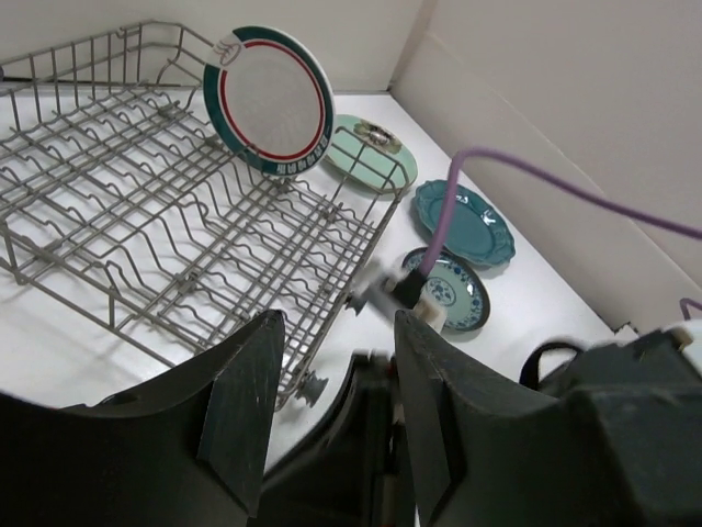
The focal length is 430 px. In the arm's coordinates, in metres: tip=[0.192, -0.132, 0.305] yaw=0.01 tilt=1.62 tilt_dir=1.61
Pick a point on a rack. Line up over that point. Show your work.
Rack: pixel (133, 220)
Going straight down, the gripper lands at: (207, 511)
Gap right in the picture ≈ -0.152 m
Gap up in the picture ≈ 0.290 m
Picture right, in the arm's axes = (cos(yaw), sin(yaw)) = (cos(0.01), sin(0.01)) = (1.000, 0.010)
Picture up, in the arm's axes = (-sin(yaw), cos(yaw)) = (-0.010, 1.000)
Move = gap right × picture right + gap up × picture up = -0.152 × (1.000, 0.010) + 0.290 × (-0.010, 1.000) = (-0.155, 0.288) m
Target = tip + move = (0.192, -0.132) + (-0.155, 0.288) = (0.037, 0.156) m
Length of the move = √((-0.155)² + 0.288²) = 0.327 m
Lined up before the move (within 0.02 m)? 0.327 ≥ 0.02, so no
